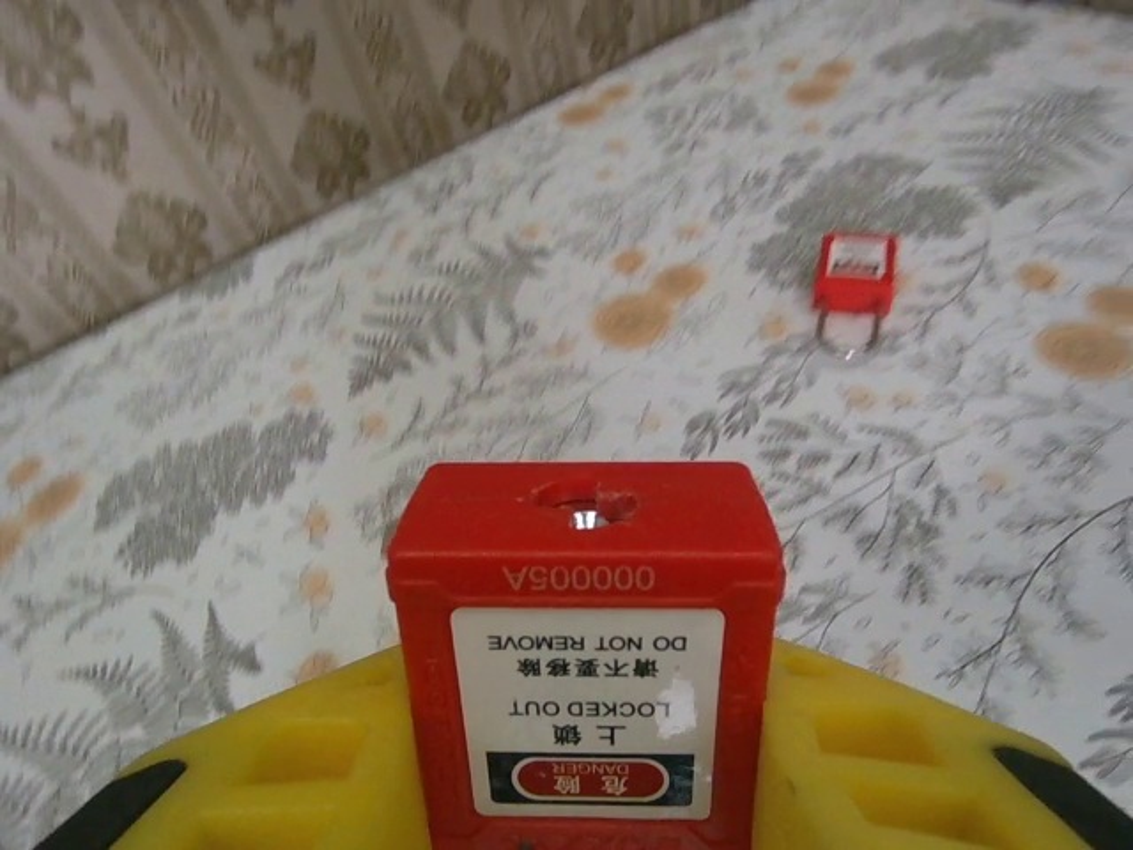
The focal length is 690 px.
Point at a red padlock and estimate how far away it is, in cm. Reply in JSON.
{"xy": [855, 278], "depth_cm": 35.2}
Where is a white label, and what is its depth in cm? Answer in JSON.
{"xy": [588, 703], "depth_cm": 7.0}
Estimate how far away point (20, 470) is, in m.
0.397
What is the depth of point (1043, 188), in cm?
40.6
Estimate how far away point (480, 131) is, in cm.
61.5
